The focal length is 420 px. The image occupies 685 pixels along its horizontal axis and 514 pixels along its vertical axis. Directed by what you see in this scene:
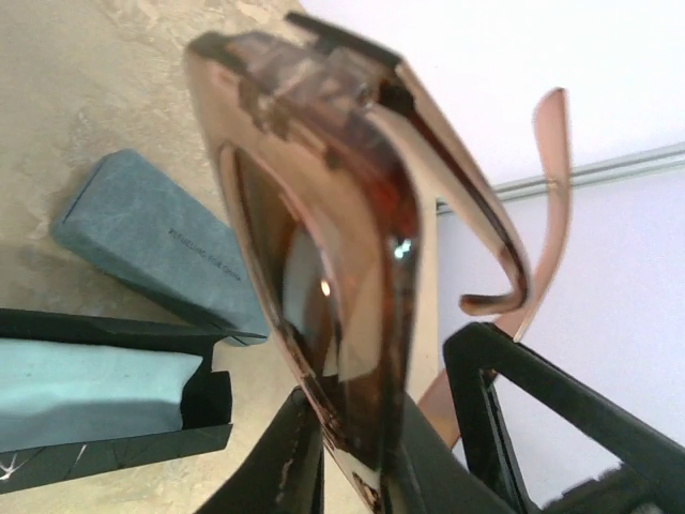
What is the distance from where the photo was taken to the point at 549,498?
62.6 centimetres

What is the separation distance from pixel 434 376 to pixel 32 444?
22.75 inches

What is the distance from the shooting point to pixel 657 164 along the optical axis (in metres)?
0.69

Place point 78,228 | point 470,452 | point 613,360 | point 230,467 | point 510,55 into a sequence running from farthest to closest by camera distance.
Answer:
point 613,360 > point 510,55 > point 230,467 > point 78,228 > point 470,452

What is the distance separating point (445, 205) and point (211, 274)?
2.282 feet

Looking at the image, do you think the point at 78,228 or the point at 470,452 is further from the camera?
the point at 78,228

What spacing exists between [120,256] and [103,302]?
0.04 metres

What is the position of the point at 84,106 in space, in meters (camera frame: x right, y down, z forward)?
(-0.166, -0.097, 0.263)

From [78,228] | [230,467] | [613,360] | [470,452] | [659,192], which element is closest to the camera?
[470,452]

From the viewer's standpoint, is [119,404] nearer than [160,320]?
Yes

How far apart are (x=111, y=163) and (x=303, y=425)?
9.04 inches

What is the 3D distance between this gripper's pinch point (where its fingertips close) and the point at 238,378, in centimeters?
26.6

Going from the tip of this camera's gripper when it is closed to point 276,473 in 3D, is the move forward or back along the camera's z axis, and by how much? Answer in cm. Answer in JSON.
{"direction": "back", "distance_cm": 3.7}

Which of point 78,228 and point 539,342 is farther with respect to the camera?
point 539,342

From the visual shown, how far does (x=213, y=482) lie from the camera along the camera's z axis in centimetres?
30.3

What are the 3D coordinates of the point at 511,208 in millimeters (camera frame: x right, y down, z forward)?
(332, -100, 828)

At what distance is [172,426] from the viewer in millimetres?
277

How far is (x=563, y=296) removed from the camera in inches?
28.28

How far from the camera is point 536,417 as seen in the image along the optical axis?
67.3cm

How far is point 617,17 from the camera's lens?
1.602ft

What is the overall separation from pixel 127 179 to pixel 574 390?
246 mm

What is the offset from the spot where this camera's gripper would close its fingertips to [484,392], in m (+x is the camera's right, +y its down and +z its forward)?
(0.041, 0.007, 0.030)

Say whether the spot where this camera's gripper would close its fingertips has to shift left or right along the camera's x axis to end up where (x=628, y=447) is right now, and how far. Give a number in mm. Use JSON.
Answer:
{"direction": "right", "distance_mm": 69}

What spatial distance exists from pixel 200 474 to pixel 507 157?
693 millimetres

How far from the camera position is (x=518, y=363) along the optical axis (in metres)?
0.12

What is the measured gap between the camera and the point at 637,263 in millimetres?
676

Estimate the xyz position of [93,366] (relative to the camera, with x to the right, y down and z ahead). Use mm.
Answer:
(-140, 60, 231)
